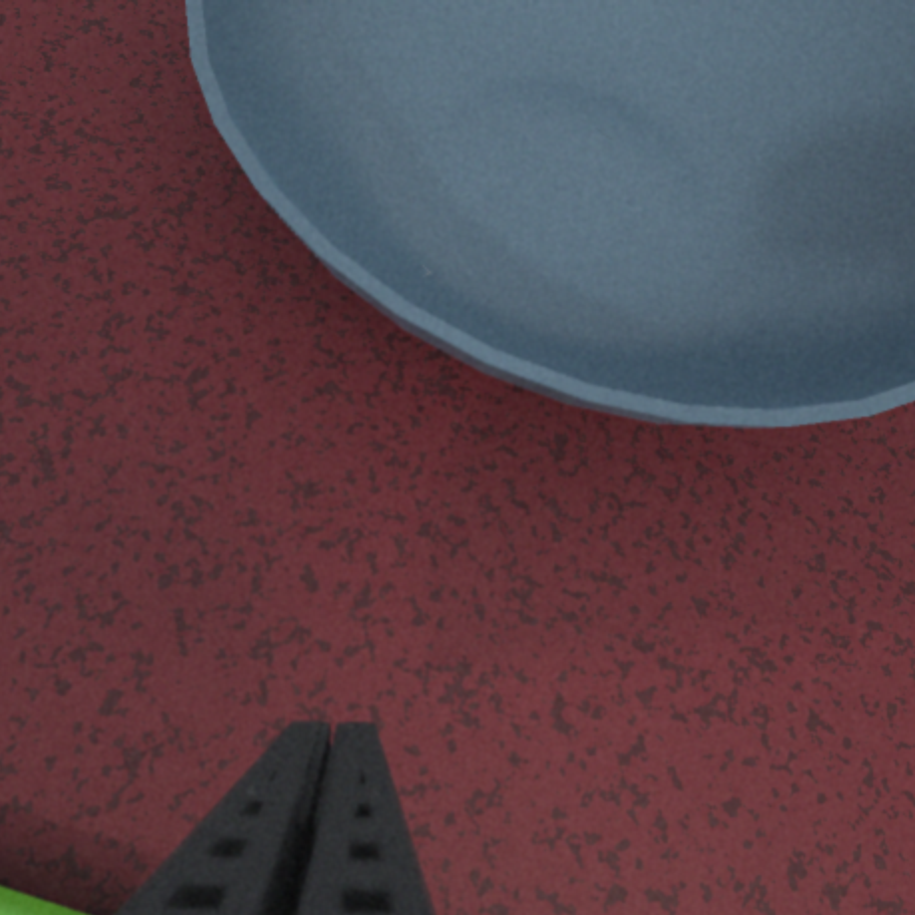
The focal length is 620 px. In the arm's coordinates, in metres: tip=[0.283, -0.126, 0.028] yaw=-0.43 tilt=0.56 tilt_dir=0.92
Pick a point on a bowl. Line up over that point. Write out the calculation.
Bowl: at (650, 190)
Spot straight below the gripper: (330, 760)
Error right in the image ~ 0.078 m
Error up in the image ~ 0.142 m
Image right, in the arm's axes = (cos(yaw), sin(yaw)) = (cos(-0.43), sin(-0.43)) = (0.909, -0.417)
Image up, in the arm's axes = (-sin(yaw), cos(yaw)) = (0.417, 0.909)
Move = error right * image right + error up * image up = 0.078 * (0.909, -0.417) + 0.142 * (0.417, 0.909) = (0.130, 0.097) m
Target = tip + move = (0.283, -0.126) + (0.130, 0.097) = (0.413, -0.029) m
Length of the move = sqrt(0.130**2 + 0.097**2) = 0.162 m
Lined up before the move (within 0.02 m)? 0.162 >= 0.02, so no
